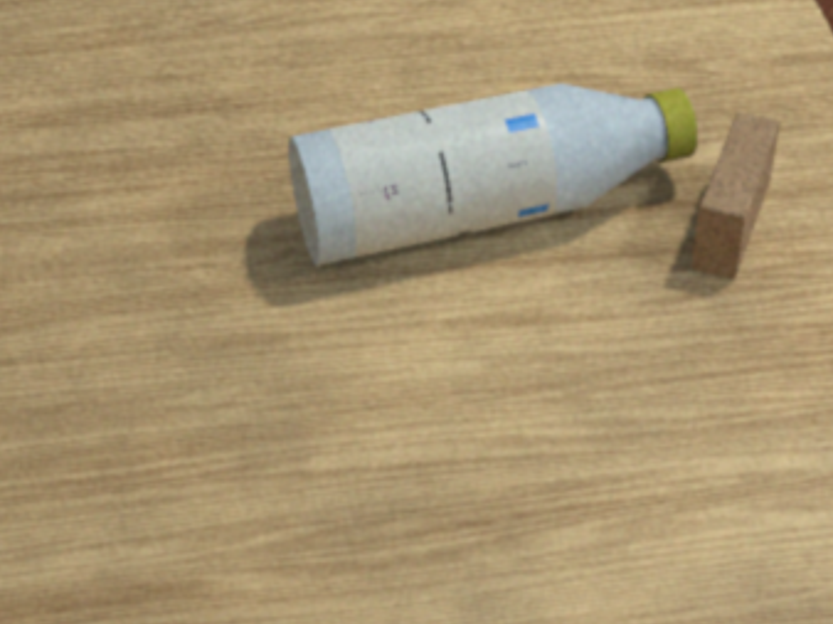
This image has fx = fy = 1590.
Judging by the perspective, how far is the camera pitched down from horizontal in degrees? 45
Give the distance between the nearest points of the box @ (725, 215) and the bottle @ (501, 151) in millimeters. 12
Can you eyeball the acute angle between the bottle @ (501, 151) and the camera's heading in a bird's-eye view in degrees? 75
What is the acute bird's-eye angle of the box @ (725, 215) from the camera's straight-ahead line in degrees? 23
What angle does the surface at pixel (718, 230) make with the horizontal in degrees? 90
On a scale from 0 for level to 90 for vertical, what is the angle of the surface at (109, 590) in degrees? 0
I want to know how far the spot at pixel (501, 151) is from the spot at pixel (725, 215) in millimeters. 92
